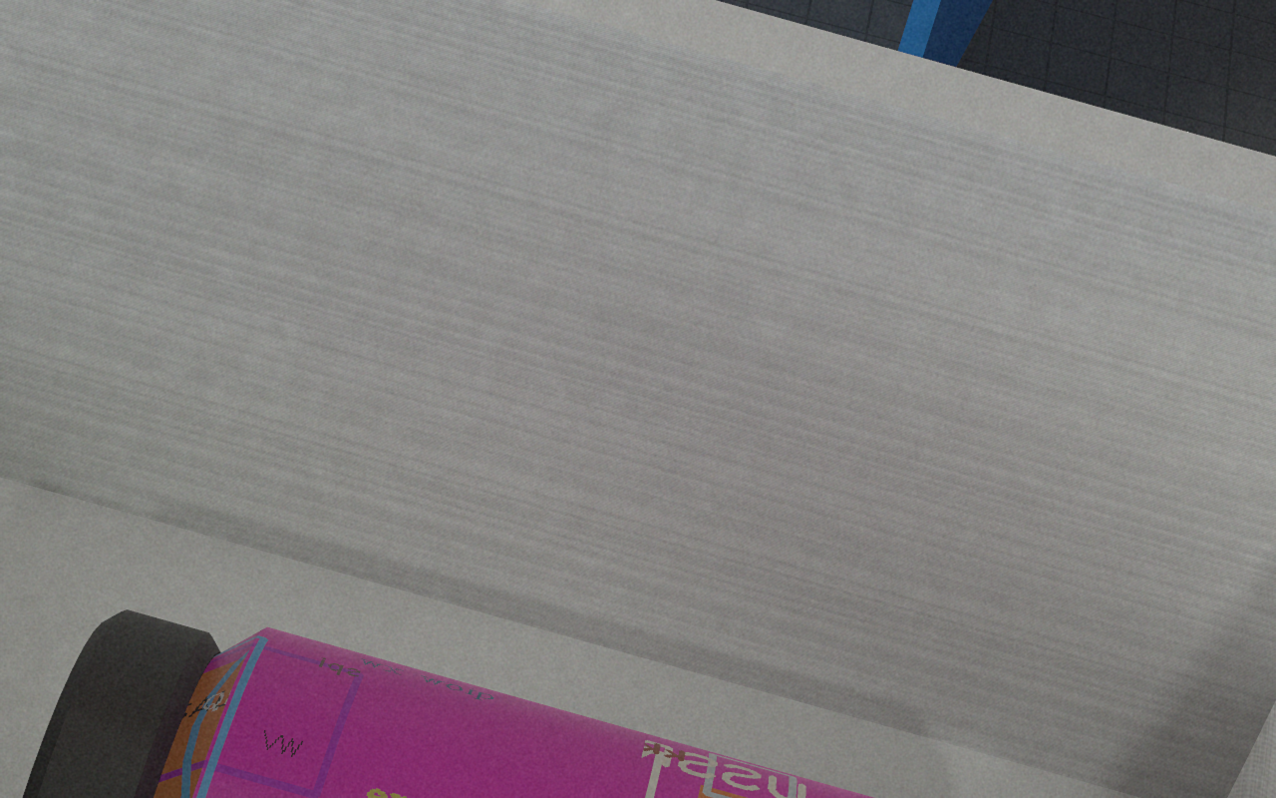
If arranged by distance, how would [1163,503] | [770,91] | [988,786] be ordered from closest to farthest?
[770,91], [1163,503], [988,786]

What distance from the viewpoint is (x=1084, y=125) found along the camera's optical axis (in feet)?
1.516

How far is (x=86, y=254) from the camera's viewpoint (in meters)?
0.505

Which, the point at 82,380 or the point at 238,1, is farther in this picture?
the point at 82,380

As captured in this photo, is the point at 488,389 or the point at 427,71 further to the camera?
the point at 488,389

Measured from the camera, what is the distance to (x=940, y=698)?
1.750 ft

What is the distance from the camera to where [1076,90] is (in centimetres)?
214.2

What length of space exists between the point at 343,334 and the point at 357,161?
3.3 cm

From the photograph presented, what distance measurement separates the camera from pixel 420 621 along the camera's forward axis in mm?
537

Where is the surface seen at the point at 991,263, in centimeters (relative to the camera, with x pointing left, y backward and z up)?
(-4.7, -47.3, 1.8)

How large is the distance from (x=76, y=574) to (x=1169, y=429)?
164 millimetres

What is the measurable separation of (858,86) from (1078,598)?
0.094 meters

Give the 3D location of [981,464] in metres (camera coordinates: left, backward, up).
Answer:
(-0.048, -0.498, -0.009)

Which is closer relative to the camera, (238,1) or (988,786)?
(238,1)

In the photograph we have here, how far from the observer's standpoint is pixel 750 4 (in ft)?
7.024

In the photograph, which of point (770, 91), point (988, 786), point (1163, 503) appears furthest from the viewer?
point (988, 786)

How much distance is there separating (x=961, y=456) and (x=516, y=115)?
0.081 m

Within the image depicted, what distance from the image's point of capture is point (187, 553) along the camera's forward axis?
53.8cm

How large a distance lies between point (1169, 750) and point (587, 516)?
0.094m

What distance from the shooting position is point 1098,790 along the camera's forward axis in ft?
1.769

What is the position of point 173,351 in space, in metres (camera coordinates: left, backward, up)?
(0.067, -0.515, 0.007)

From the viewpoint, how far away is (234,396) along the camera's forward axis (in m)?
0.519

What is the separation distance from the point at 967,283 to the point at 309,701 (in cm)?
10.7
